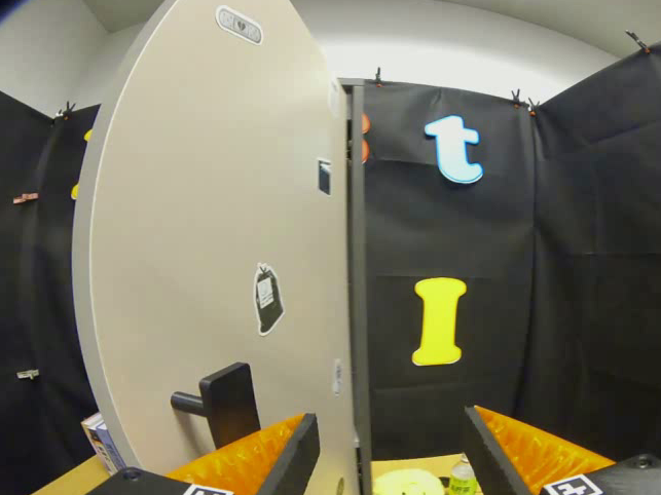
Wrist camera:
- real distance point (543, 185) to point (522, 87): 48.8 cm
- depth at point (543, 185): 91.6 cm
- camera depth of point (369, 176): 96.8 cm
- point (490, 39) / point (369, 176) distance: 94.2 cm
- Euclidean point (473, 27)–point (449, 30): 12.9 cm
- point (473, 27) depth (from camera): 104.9 cm
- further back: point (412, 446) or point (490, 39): Point (490, 39)
